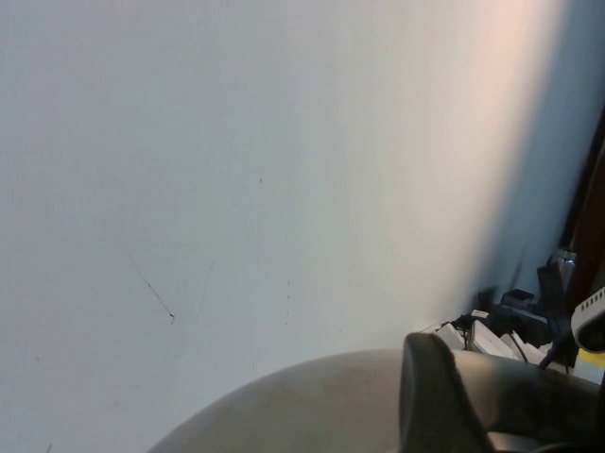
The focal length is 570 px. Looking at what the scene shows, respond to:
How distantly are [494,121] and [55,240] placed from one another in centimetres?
84.2

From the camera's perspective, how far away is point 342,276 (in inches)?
31.20

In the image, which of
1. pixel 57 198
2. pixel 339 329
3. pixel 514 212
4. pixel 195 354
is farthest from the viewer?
pixel 514 212

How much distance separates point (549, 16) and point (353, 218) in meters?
0.645

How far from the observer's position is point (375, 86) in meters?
0.701

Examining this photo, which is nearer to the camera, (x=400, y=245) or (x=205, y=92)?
(x=205, y=92)

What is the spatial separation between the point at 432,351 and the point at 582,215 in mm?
2060

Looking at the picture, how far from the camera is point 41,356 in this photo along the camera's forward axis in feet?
1.475

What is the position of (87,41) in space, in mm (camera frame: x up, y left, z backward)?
(136, 148, -404)

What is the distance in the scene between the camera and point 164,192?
498 mm

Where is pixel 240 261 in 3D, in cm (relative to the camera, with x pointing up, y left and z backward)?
(-3.0, 6.2, -60.7)

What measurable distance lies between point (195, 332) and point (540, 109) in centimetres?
96.1

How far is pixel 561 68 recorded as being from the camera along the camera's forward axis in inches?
49.00

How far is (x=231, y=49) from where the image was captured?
504 millimetres

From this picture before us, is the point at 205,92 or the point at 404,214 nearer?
the point at 205,92

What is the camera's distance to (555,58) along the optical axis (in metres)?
1.188

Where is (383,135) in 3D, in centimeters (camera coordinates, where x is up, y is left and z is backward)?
(13.1, -11.1, -75.3)

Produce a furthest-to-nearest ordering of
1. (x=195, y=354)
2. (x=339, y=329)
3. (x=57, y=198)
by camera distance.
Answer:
1. (x=339, y=329)
2. (x=195, y=354)
3. (x=57, y=198)

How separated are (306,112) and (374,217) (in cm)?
24.5

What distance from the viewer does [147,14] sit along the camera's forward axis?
0.431m

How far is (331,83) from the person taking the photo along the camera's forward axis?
630mm

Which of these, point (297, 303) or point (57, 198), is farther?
point (297, 303)

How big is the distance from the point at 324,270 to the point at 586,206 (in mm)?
1509
